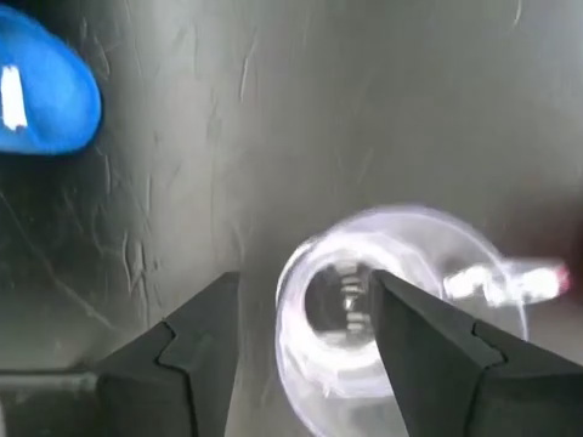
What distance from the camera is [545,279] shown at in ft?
0.406

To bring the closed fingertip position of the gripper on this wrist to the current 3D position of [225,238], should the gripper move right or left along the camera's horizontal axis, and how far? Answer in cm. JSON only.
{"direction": "left", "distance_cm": 3.8}

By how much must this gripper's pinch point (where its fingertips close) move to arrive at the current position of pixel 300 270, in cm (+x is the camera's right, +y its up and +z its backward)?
(0.0, -0.5, -8.5)

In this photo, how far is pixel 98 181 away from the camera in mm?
193

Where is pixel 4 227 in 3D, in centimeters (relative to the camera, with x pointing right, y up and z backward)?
(-14.3, -0.5, -18.7)

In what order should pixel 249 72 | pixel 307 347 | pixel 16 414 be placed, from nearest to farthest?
pixel 16 414 < pixel 307 347 < pixel 249 72

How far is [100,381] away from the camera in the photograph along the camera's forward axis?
3.4 centimetres

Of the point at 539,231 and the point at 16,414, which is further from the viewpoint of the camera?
the point at 539,231

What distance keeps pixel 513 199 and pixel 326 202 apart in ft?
0.318

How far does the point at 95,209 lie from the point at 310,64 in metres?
0.132

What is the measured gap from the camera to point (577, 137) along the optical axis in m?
0.213

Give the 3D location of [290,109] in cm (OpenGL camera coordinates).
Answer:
(-0.1, 5.6, -20.3)

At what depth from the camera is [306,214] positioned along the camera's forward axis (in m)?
0.199

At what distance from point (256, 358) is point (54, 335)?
100 millimetres

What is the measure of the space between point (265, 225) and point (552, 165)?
6.01 inches

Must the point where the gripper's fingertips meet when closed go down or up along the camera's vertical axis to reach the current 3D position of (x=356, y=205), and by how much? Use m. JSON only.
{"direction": "up", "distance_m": 0.027}

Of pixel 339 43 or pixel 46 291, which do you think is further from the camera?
pixel 339 43

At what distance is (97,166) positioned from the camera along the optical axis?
0.634 ft

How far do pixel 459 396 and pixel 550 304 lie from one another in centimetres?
17.3

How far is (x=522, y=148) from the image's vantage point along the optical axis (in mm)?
210

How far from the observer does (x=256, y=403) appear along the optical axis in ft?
0.621

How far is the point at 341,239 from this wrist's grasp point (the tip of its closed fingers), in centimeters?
8.6

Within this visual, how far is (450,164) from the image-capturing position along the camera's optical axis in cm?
20.7

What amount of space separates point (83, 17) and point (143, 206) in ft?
0.346

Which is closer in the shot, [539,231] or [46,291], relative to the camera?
[46,291]

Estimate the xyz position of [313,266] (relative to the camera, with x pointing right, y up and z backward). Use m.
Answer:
(0.011, -0.024, -0.195)

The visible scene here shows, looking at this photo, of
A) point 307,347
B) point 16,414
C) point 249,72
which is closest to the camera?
point 16,414
